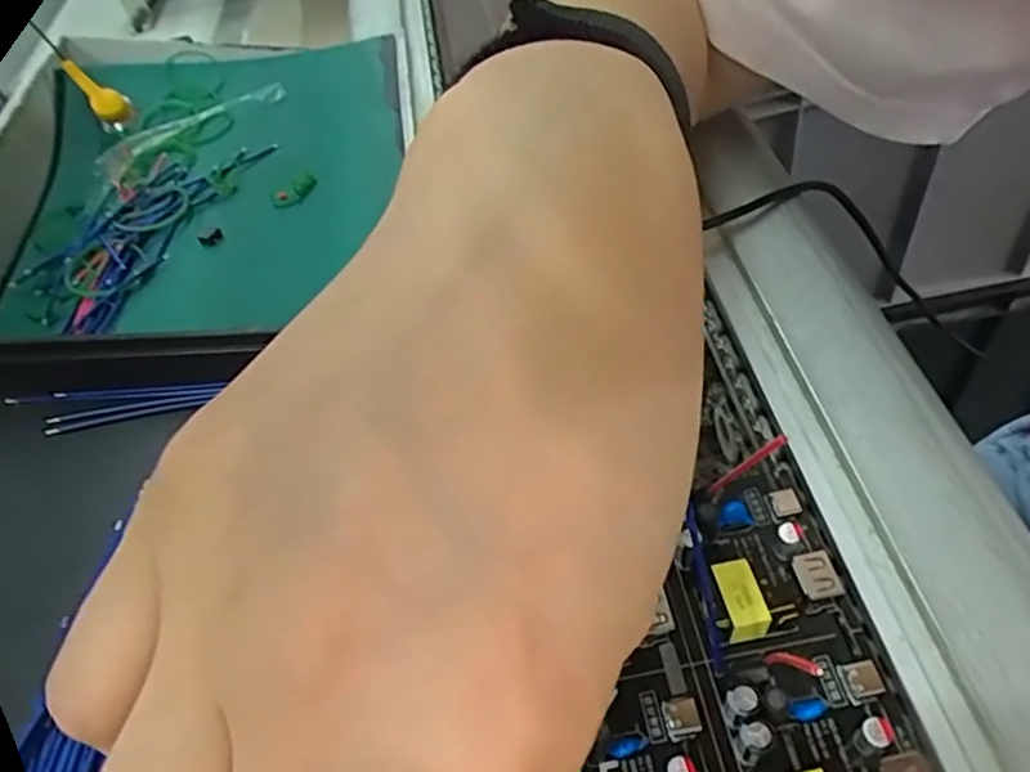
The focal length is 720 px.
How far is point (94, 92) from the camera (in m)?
0.38
